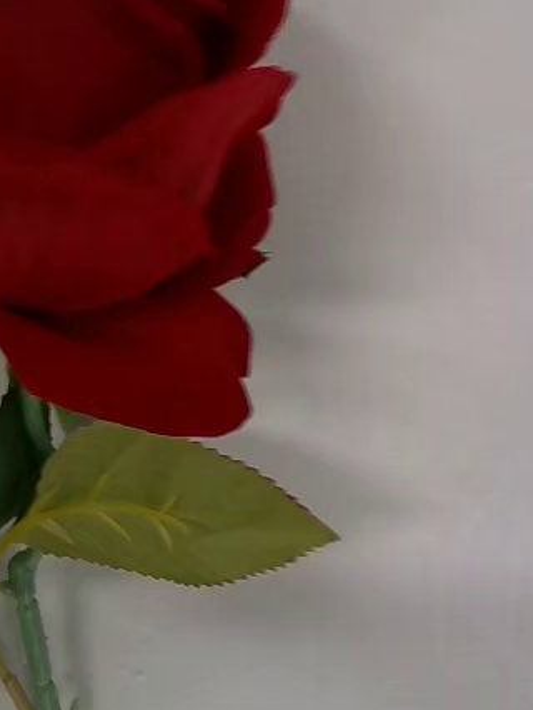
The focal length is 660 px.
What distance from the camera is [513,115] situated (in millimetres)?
129

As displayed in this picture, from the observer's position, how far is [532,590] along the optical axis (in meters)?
0.165

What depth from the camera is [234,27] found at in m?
0.119

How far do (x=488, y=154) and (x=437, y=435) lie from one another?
6.3 centimetres

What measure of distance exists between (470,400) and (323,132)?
0.222ft

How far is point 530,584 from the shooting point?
0.540 ft

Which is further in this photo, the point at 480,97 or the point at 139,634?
the point at 139,634

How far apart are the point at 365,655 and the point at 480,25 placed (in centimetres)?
15.4

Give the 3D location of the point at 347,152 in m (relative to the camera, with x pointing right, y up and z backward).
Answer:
(0.017, 0.042, -0.134)

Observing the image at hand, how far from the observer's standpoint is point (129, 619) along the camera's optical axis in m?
0.181

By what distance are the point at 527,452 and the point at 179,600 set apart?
98mm

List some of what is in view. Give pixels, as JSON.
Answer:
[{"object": "deep red velvety cloth rose", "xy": [72, 144]}]

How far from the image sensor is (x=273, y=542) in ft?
0.437

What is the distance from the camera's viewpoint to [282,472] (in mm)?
161

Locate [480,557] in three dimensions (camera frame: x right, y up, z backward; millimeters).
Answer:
(53, -50, -164)

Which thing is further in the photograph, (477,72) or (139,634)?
(139,634)

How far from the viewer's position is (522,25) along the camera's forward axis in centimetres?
12.3
